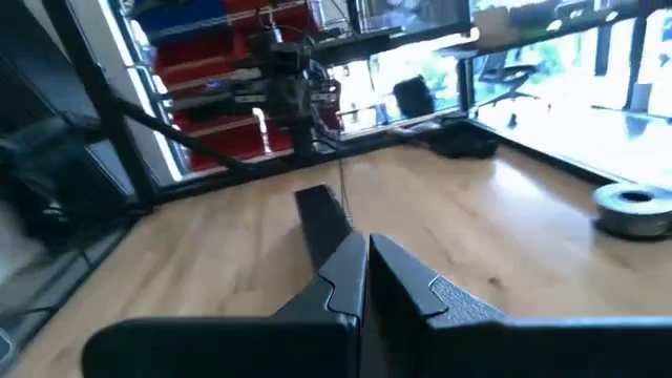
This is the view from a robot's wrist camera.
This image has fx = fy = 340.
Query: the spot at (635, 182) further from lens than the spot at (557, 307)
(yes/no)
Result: Yes.
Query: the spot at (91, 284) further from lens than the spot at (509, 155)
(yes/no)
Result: No.
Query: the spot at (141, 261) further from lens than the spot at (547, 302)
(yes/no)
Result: Yes.
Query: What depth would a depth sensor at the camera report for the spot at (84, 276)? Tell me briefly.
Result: 495 millimeters, roughly.
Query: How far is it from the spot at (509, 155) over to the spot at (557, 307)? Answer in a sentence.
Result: It comes to 345 millimeters.
